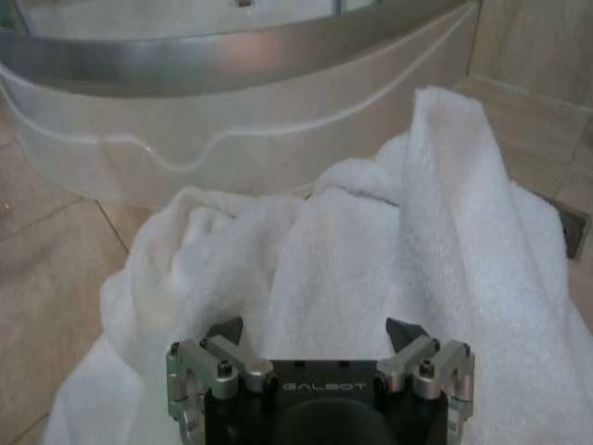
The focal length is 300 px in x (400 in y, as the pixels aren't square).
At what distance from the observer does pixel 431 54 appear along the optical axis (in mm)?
621

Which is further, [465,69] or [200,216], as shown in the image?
[465,69]

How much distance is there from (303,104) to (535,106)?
53.7 cm

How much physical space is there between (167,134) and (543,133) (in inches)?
27.34

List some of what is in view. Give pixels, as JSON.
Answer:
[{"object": "towel", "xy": [446, 213]}]

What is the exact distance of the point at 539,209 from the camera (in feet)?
0.785

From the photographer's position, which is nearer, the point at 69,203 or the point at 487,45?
the point at 69,203

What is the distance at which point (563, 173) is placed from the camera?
1.713ft

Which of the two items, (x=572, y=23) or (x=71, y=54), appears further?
(x=572, y=23)

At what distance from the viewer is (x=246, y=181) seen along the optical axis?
0.488 meters

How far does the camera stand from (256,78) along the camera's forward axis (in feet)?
1.420

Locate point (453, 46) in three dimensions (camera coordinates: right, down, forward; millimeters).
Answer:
(349, -311, 678)

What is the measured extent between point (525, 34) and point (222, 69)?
660 mm

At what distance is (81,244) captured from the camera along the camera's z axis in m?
0.462

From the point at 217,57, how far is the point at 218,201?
150 millimetres

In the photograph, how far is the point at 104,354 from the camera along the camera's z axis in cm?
30.5

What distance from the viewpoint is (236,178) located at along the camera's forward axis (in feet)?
1.586

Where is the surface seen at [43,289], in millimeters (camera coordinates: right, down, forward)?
(-347, 61, 400)
